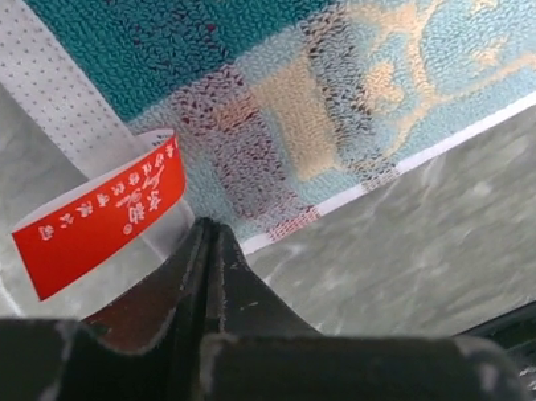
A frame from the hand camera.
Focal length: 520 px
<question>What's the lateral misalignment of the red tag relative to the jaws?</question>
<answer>To line the gripper up with the red tag, it needs to move 0.9 inches left.</answer>
